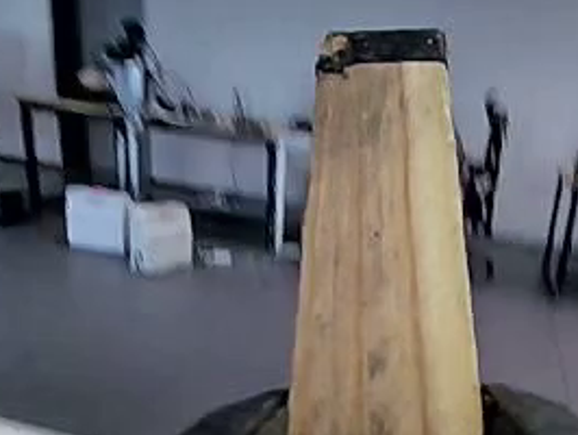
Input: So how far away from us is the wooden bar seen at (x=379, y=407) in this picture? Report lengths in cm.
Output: 8.2
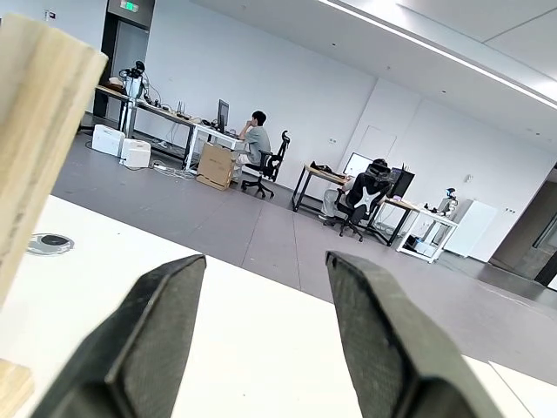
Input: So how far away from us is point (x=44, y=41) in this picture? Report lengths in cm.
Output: 10.4
